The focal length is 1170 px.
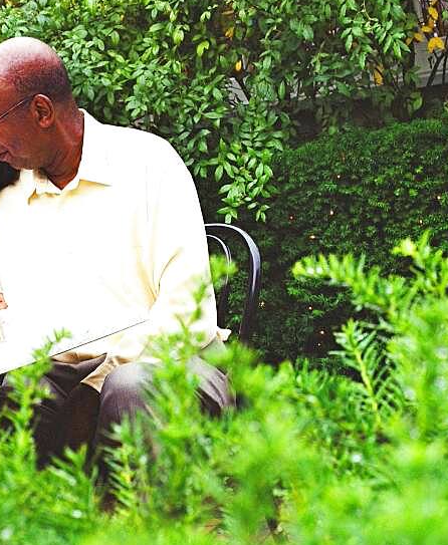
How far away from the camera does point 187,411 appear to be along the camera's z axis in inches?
31.3

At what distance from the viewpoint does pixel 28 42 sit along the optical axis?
3.07m

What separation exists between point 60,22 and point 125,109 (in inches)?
17.9

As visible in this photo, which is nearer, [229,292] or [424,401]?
[424,401]

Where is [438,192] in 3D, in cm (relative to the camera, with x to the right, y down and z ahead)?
(77, -29, 422)

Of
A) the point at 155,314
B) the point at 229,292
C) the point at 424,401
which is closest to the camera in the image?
the point at 424,401

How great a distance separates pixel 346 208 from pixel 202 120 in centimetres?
69

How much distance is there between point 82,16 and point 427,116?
144cm

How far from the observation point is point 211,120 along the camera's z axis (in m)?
4.52

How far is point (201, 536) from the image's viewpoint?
2.13ft

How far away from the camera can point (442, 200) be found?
4.20m

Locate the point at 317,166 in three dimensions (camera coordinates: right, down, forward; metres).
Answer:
(0.35, -0.40, 4.34)

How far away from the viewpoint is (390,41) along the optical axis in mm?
4214

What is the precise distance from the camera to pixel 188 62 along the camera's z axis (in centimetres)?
469

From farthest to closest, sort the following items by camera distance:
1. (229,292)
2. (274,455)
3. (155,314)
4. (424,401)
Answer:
(229,292)
(155,314)
(424,401)
(274,455)

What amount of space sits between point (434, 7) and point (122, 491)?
4.18m

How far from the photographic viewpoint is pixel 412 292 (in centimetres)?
90

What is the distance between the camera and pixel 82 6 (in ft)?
15.4

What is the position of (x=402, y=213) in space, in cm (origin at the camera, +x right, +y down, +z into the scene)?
(65, -22, 427)

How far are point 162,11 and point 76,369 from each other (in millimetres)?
2092

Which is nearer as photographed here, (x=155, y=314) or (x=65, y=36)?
(x=155, y=314)

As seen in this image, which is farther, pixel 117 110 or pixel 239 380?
pixel 117 110

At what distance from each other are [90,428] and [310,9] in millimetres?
2045
